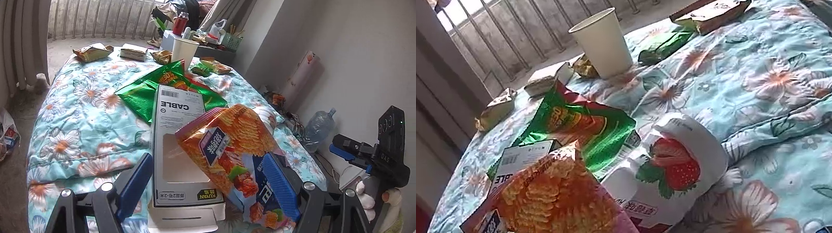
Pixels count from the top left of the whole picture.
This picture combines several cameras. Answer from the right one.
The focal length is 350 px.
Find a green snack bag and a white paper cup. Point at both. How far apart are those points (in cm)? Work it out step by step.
Green snack bag: at (580, 122), depth ≈ 41.1 cm
White paper cup: at (603, 43), depth ≈ 45.0 cm
Gap across the image ≈ 11.0 cm
Depth gap = 45.0 - 41.1 = 3.9 cm
Distance = √(gap across the image² + depth gap²) = √(11.0² + 3.9²) = 11.7 cm
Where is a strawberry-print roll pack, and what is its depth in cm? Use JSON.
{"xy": [671, 167], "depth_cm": 23.2}
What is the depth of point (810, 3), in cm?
51.0
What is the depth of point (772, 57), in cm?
35.3
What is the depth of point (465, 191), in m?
0.433
